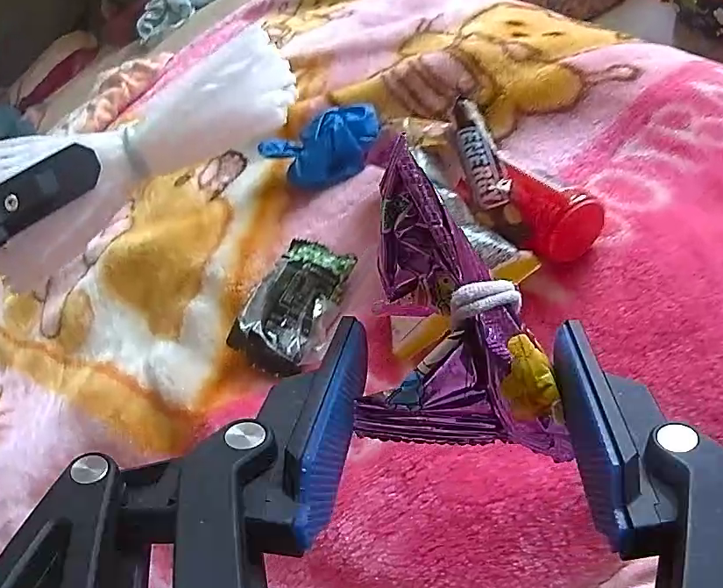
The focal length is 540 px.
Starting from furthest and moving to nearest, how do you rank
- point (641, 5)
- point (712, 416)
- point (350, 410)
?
point (641, 5) > point (712, 416) > point (350, 410)

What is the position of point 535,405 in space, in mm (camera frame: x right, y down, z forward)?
(35, 24, 107)

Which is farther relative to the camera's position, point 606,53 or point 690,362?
point 606,53

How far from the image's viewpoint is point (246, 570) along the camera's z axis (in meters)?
0.059

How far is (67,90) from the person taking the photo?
55.44 inches

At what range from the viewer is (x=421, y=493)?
0.630 ft

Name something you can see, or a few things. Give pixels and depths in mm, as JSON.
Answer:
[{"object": "black-green wrapper", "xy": [294, 295], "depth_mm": 273}, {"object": "blue glove", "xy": [332, 146], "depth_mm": 332}, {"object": "chocolate bar wrapper", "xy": [478, 168], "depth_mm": 229}, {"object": "red cup", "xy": [550, 218], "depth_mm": 214}, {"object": "purple foil wrapper", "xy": [425, 247], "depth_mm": 123}]

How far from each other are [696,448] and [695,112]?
24.1cm

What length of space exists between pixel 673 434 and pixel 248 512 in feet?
0.213

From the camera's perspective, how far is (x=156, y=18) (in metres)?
1.110

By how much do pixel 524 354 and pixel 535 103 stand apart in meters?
0.245

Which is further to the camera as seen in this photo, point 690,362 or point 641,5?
point 641,5

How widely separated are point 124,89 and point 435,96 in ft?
2.006

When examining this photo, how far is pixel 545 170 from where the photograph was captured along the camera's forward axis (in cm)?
27.2

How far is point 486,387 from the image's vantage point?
10.9 centimetres

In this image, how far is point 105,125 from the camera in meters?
0.737

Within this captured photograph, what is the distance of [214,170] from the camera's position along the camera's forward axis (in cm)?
43.8

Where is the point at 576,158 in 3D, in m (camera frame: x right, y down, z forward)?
(0.117, -0.073, 0.270)
